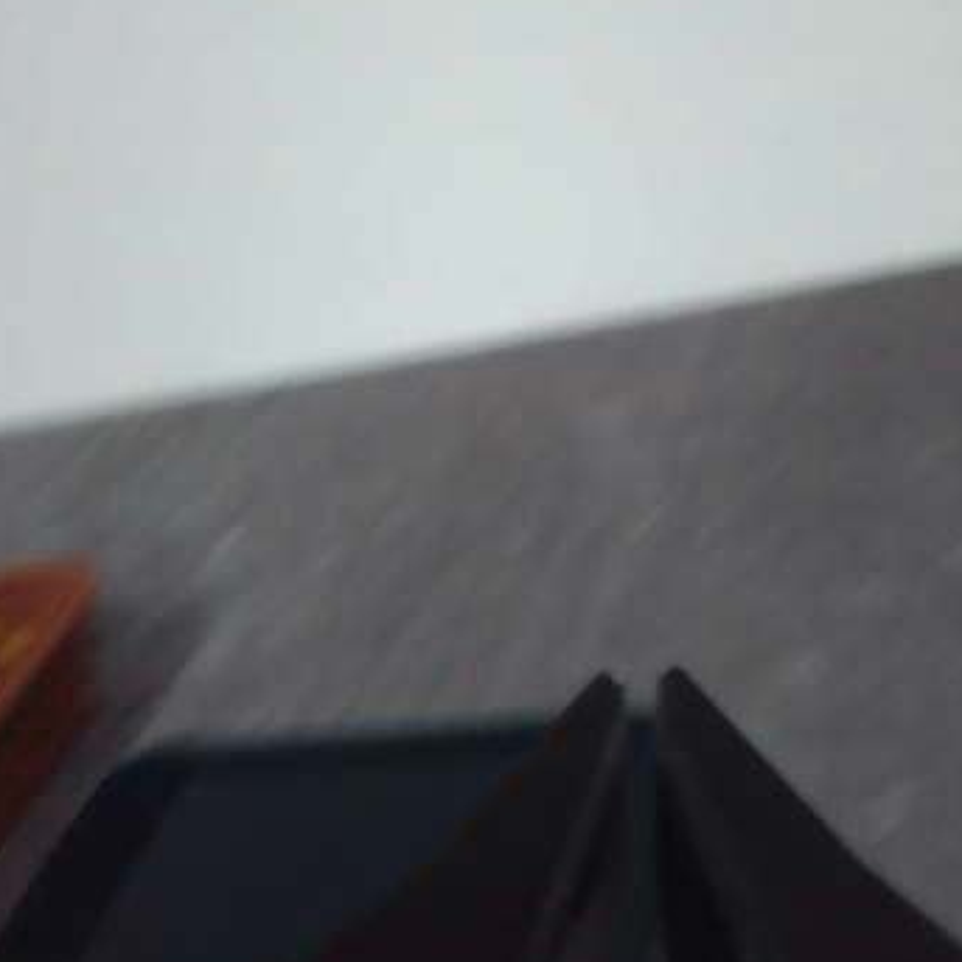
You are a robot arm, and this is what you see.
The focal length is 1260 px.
Question: Sideways, where's the black tray at (251, 890) compared to the fingertips, in cm? Leave out the unit. Count right as positive.
Answer: -14

